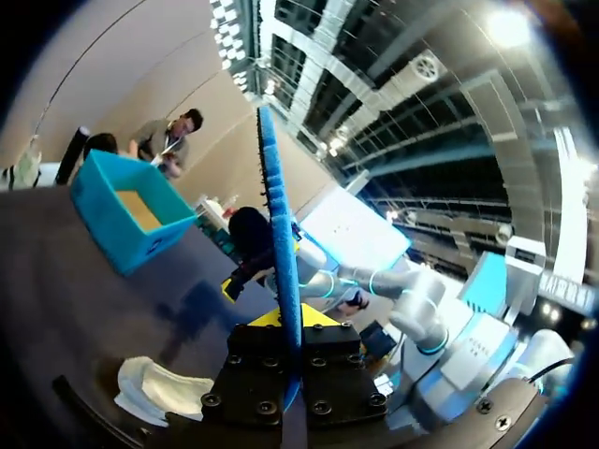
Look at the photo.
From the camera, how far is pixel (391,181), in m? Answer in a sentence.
The camera sees pixel (391,181) at a depth of 6.358 metres.
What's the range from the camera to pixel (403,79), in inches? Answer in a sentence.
Along the camera's viewing axis, pixel (403,79) is 113.3 inches out.
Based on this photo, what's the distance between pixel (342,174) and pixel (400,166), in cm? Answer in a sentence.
The distance from pixel (342,174) to pixel (400,166) is 272.1 centimetres.
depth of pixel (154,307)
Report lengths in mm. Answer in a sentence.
The distance from the camera to pixel (154,307) is 352 millimetres.
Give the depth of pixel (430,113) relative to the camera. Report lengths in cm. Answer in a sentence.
From where the picture was taken, pixel (430,113) is about 340.6 centimetres away.
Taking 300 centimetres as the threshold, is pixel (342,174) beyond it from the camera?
Yes.
